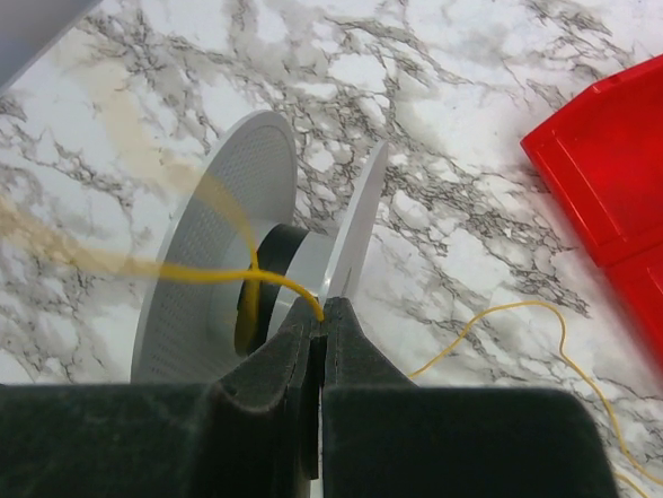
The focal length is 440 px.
The distance from the camera to point column 252, row 395 is 7.1 centimetres.
Point column 554, row 237 and point column 252, row 395 are 35.7 centimetres apart.
The camera sees point column 554, row 237 at a depth of 36.5 centimetres.
